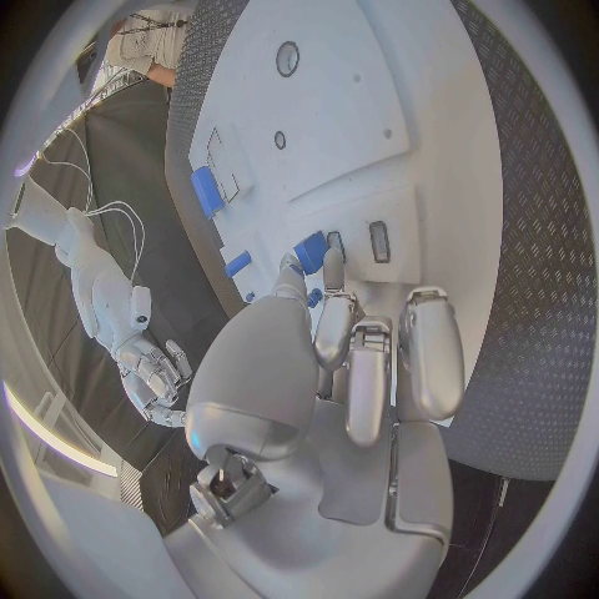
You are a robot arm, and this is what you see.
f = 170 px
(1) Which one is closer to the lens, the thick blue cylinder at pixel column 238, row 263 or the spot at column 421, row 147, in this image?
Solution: the spot at column 421, row 147
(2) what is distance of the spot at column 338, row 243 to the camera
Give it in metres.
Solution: 0.123 m
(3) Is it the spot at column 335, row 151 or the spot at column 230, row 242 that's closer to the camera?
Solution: the spot at column 335, row 151
